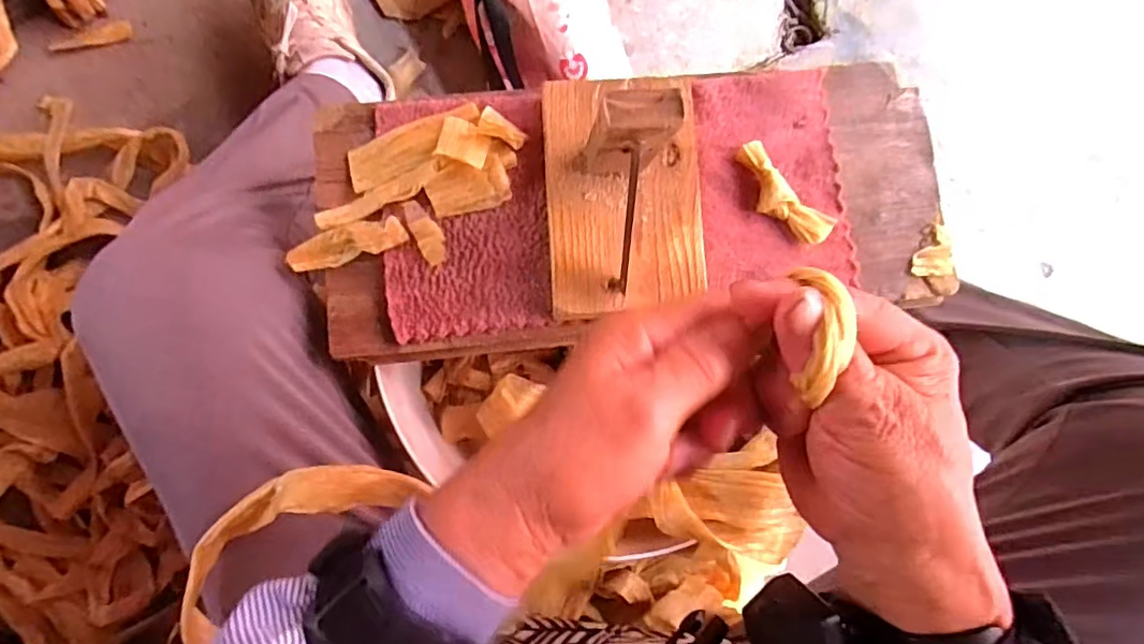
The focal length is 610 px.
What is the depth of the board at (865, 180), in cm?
37.3
